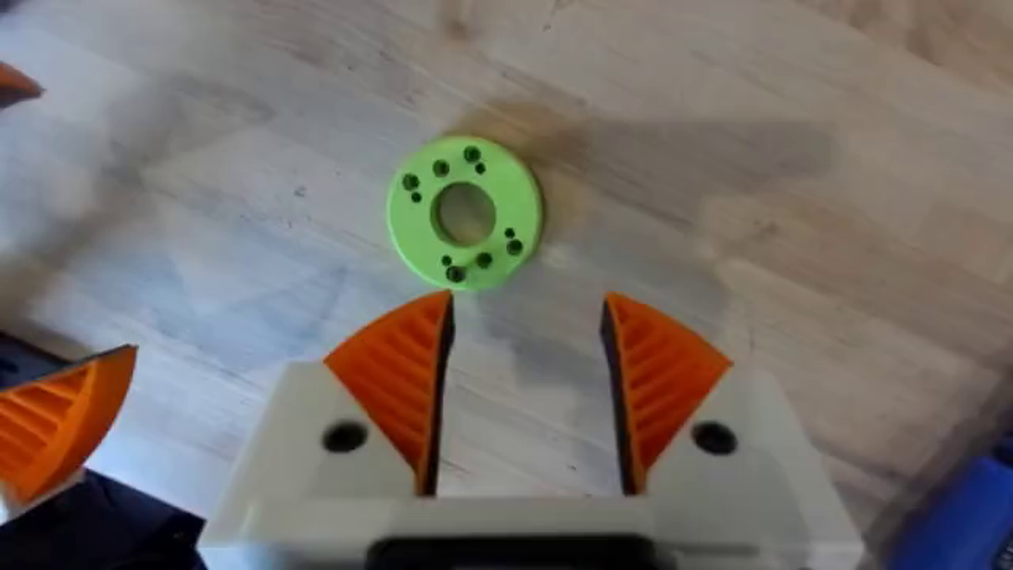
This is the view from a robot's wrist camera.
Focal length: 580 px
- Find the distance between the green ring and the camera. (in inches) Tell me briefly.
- 13.0in or so.
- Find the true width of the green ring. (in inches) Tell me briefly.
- Best guess: 3.4in.
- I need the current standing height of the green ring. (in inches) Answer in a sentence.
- I'd say 0.8in.
